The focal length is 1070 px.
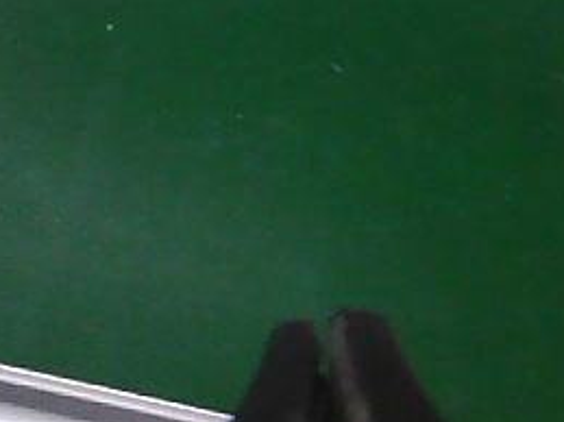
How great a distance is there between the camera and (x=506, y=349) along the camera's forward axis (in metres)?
0.27

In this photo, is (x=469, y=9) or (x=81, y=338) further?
(x=469, y=9)

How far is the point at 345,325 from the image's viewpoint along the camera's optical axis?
11.3 centimetres

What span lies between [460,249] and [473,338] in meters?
0.02

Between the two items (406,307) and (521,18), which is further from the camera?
(521,18)

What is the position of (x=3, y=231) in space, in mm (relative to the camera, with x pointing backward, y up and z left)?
(-276, -5, 70)

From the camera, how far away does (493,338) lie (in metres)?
0.27

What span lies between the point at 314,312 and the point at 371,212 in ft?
0.10

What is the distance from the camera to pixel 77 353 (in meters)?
0.27

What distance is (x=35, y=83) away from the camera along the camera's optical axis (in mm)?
289

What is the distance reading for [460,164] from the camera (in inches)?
11.16

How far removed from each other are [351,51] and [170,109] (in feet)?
0.17

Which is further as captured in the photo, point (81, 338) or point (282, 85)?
point (282, 85)

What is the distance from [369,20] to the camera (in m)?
0.30

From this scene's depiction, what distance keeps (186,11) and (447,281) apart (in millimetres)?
103

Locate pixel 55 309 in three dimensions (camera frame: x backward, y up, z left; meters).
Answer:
(-0.270, -0.024, 0.055)

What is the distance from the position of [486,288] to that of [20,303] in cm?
11.6

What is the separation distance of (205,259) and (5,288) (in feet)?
0.16

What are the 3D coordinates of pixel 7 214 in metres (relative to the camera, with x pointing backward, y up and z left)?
(-0.277, -0.001, 0.070)

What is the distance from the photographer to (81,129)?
0.935ft

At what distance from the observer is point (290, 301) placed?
0.27m
